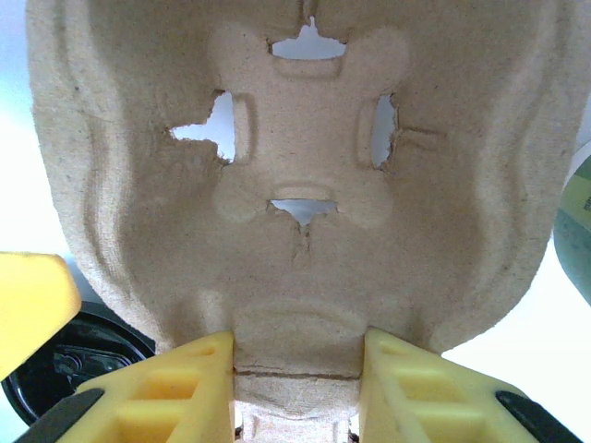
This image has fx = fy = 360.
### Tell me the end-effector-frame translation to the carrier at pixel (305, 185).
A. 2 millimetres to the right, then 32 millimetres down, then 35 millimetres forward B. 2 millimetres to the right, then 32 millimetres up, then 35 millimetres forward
B. 2 millimetres to the right, then 32 millimetres up, then 35 millimetres forward

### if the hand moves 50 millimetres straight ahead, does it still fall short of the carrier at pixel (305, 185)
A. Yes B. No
B. No

